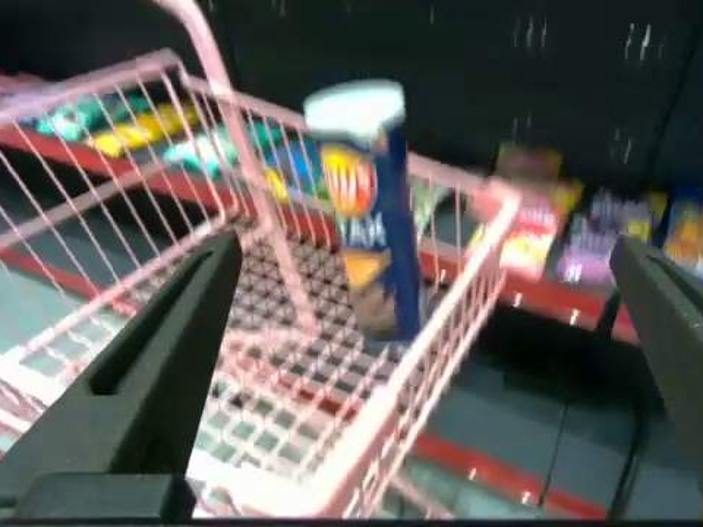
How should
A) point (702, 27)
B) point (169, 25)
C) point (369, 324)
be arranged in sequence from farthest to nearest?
point (169, 25) > point (702, 27) > point (369, 324)

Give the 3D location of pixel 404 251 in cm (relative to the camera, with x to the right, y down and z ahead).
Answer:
(4.3, -0.9, 36.9)

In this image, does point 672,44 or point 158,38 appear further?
point 158,38

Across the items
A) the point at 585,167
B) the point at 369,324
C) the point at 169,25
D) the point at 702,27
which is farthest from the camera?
the point at 169,25

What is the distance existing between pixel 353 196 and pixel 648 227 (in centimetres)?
54.2

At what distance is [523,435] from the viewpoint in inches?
34.11

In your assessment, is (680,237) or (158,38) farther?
(158,38)

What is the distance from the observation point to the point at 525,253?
0.64 metres

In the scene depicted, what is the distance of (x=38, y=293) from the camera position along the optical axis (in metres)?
1.44

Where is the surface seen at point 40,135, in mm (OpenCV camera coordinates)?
(-682, -283, 1117)

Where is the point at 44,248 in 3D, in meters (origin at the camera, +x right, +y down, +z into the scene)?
(-0.876, -0.043, 1.448)

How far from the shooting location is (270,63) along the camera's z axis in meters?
1.00

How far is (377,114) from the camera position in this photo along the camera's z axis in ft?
1.03

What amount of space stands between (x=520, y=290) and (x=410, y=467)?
48.7cm

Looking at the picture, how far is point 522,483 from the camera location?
2.645ft

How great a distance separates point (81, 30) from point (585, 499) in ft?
5.09

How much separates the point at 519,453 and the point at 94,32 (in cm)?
138.5

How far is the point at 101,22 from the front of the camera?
4.005 ft

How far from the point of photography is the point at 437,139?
0.91m

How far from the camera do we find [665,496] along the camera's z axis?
75.7 cm

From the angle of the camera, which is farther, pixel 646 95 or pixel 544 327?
pixel 544 327

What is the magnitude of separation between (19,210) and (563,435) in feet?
5.60

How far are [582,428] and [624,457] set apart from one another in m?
0.09
